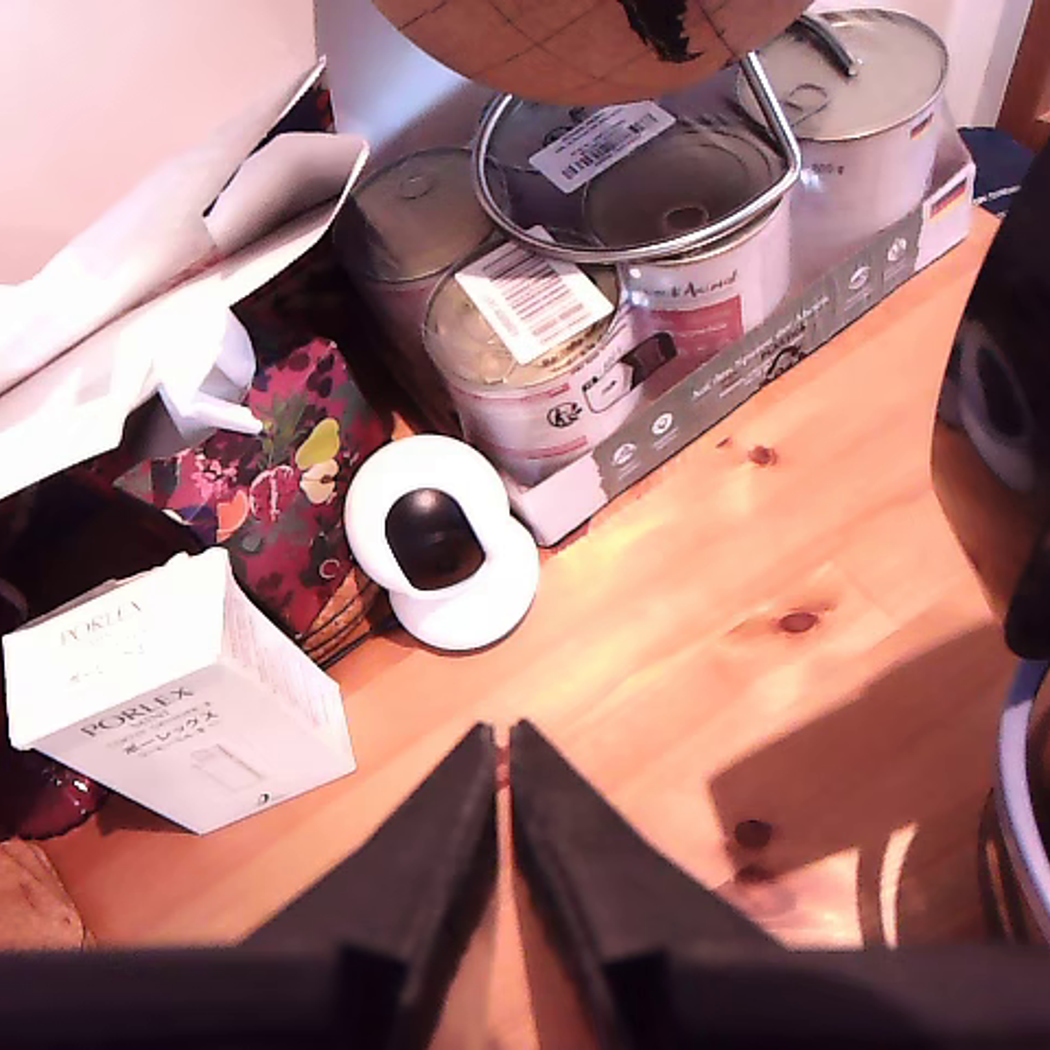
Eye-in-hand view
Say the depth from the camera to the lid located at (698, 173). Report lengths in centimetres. 48.3 cm
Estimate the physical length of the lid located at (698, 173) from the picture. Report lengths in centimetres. 9.1 cm
